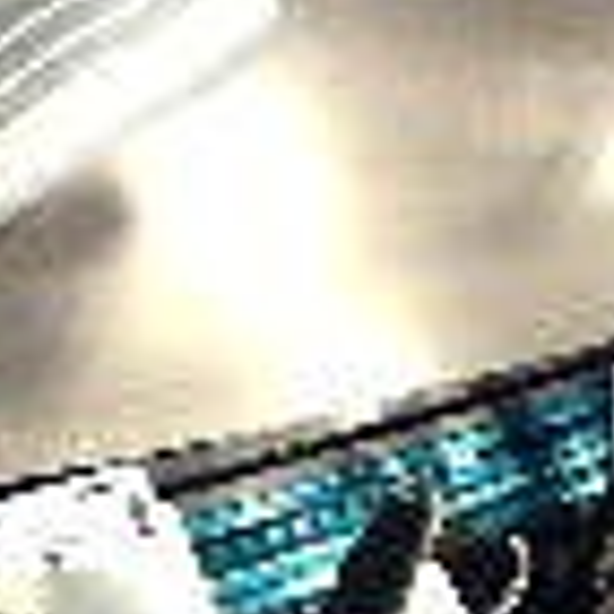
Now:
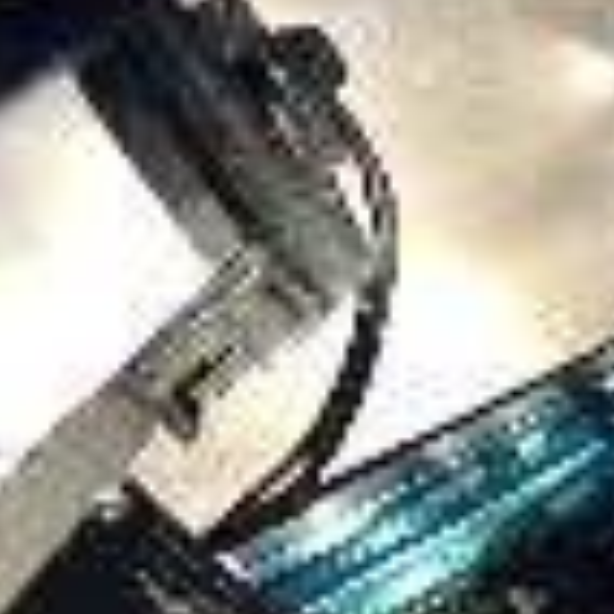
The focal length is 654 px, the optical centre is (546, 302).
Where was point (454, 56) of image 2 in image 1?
[428, 96]
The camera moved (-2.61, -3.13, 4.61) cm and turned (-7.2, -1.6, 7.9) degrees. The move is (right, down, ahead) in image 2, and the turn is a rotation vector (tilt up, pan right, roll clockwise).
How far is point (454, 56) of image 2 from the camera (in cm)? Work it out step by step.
Same point in image 1: (428, 96)
Lens distortion: too large to triangulate
Depth ≈ 22.2 cm
